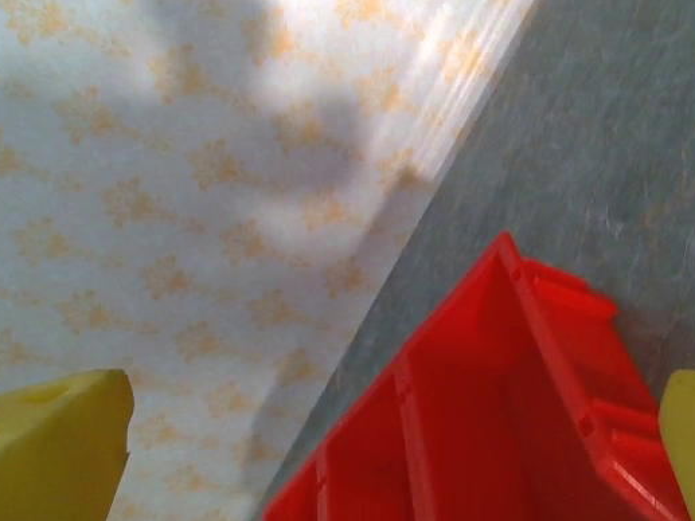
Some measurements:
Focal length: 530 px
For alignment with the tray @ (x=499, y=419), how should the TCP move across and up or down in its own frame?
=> 6.8 centimeters right, then 21.3 centimeters down
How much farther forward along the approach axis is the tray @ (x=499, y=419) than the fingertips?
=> 18.0 centimeters
